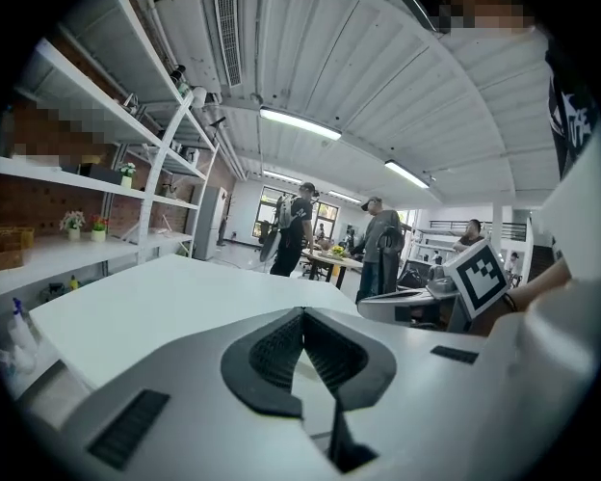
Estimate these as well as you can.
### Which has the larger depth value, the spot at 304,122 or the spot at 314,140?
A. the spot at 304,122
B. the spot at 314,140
B.

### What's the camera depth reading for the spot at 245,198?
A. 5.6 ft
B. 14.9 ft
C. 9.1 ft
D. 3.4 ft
B.

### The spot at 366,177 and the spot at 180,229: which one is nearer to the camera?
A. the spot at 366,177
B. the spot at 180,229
B.

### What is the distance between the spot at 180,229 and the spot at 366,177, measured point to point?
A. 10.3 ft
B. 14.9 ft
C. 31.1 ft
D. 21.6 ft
B.

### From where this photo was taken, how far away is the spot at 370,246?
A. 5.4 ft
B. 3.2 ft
A.

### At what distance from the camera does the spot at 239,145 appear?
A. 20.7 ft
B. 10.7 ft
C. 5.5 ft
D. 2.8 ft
B.

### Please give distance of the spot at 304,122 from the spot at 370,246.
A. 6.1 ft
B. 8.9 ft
A.

